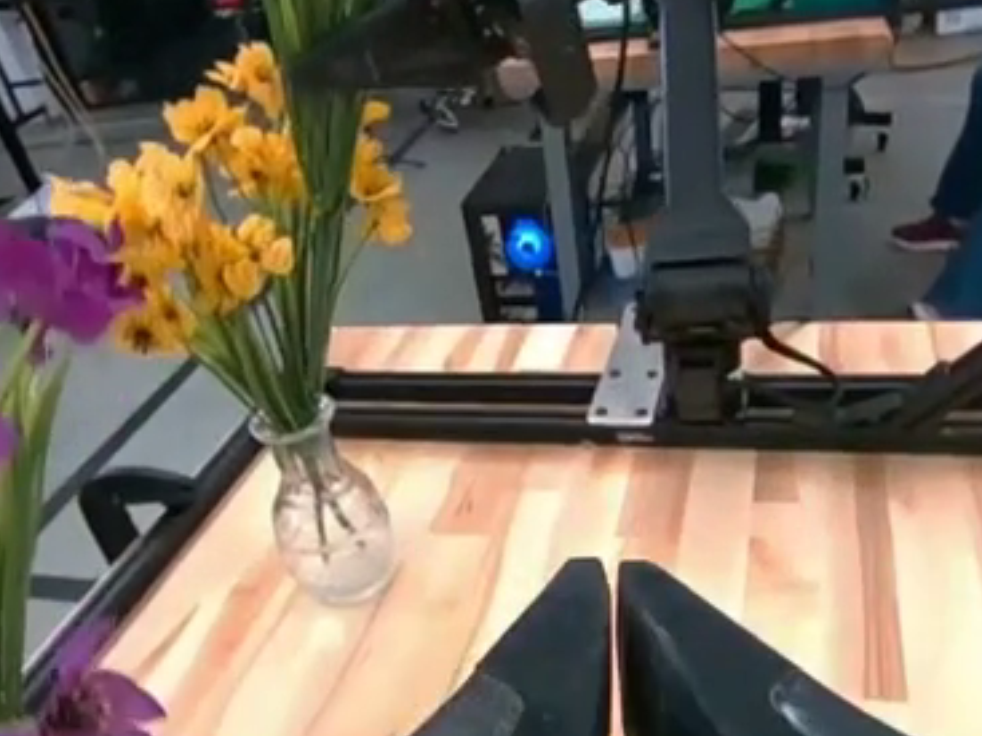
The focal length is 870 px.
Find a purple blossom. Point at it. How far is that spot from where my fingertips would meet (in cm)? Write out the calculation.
Where the fingertips would meet: at (610, 603), depth ≈ 11.0 cm
Purple blossom: at (49, 271), depth ≈ 20.7 cm
Forward = object depth − fingertip depth = 20.7 − 11.0 = 9.7 cm
Right of the fingertips ≈ -12.6 cm
Down from the fingertips ≈ -6.3 cm
Total distance = √(forward² + right² + down²) = √(9.7² + (-12.6)² + (-6.3)²) = 17.1 cm
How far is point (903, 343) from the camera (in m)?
0.709
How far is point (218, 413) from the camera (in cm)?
247.7
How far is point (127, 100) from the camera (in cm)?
483.2
